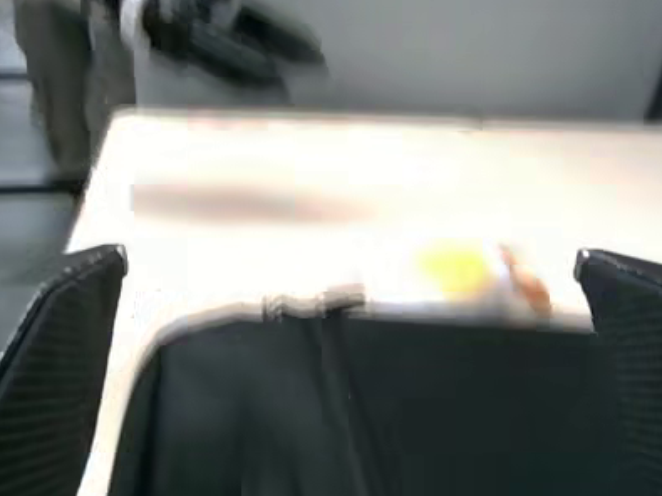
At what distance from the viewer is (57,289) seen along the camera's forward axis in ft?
0.256

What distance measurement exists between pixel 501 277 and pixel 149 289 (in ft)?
0.734

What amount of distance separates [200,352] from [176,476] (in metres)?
0.075

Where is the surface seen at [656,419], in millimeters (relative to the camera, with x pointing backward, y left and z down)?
(-87, -41, 22)

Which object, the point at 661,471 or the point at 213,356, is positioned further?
the point at 213,356

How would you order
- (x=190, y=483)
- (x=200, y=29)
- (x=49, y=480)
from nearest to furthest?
(x=49, y=480), (x=190, y=483), (x=200, y=29)

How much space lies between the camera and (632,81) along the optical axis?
83.1 cm

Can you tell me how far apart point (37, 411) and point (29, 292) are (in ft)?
0.046

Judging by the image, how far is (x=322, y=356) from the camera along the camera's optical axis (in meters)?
0.330

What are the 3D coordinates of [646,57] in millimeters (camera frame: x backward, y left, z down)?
(-828, -394, -239)

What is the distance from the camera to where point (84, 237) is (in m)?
0.446

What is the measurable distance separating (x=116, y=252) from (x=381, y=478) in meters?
0.195

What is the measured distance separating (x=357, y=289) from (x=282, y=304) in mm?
51

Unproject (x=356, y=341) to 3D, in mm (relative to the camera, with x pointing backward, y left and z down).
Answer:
(-349, -12, 48)

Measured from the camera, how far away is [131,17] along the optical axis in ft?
1.331

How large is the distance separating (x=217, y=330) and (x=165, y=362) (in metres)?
0.034

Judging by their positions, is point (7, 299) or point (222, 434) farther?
point (222, 434)

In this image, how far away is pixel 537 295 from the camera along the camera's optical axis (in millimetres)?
417

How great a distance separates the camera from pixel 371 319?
0.373m

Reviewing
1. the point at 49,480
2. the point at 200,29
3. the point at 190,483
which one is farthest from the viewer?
the point at 200,29

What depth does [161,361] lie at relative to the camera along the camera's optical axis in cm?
32.7

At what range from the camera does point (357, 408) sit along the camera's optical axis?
30.1cm

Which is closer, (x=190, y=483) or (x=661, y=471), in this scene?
(x=661, y=471)
